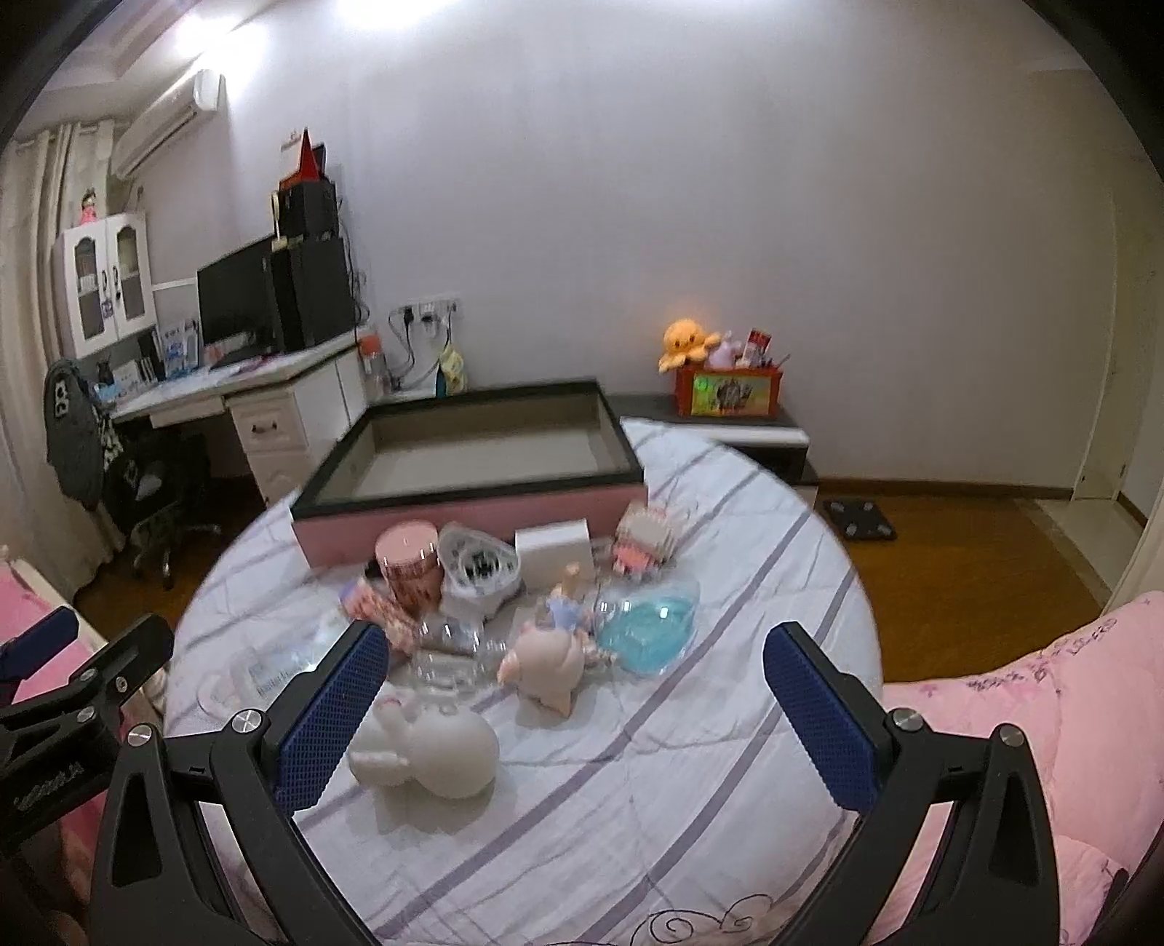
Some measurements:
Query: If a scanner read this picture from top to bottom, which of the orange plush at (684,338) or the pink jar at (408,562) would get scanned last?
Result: The pink jar
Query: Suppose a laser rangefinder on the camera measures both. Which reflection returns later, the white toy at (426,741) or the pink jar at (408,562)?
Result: The pink jar
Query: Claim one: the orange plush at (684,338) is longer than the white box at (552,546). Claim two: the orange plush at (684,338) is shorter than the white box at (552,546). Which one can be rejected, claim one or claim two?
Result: Claim two
